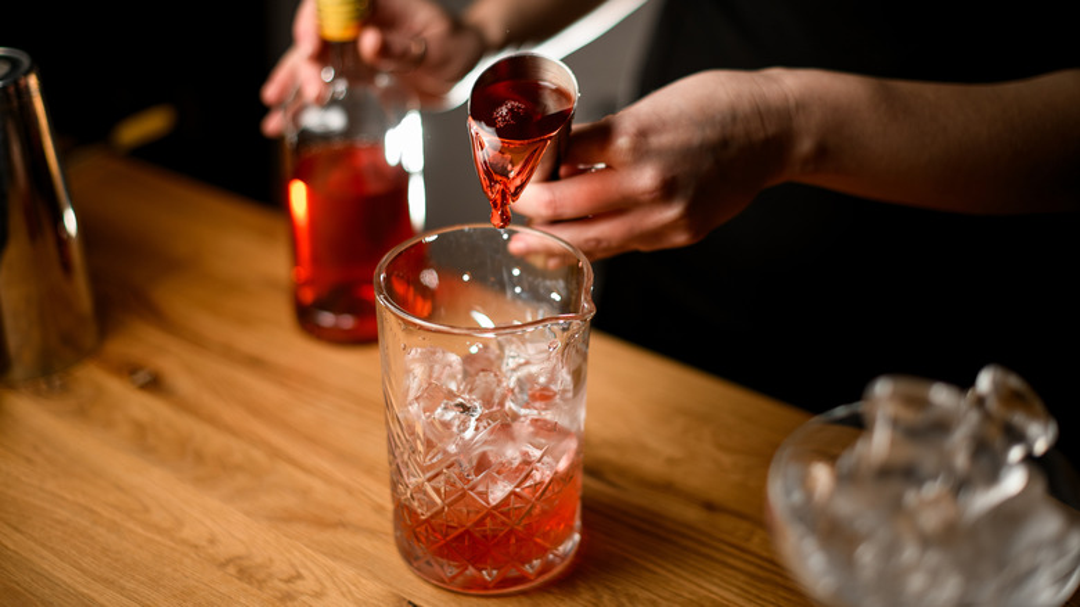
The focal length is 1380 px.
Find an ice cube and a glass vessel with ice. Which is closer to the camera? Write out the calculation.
Ice cube: at (1015, 412), depth ~ 50.0 cm
Glass vessel with ice: at (483, 405), depth ~ 59.5 cm
Depths: 50.0 < 59.5
Closer: ice cube
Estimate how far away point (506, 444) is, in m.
0.594
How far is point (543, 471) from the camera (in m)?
0.599
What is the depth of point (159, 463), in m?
0.679
